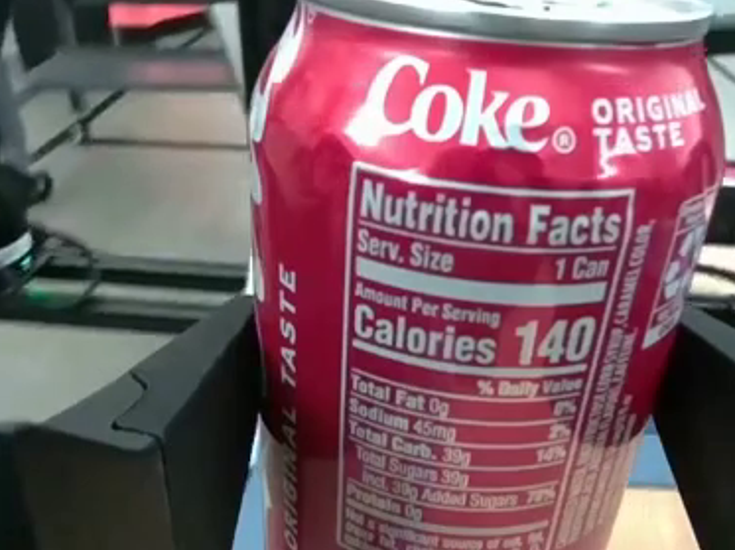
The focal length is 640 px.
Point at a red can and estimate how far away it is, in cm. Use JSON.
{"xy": [491, 138], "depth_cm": 6.7}
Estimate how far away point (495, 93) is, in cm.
6.7
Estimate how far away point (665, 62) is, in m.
0.07
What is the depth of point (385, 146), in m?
0.07
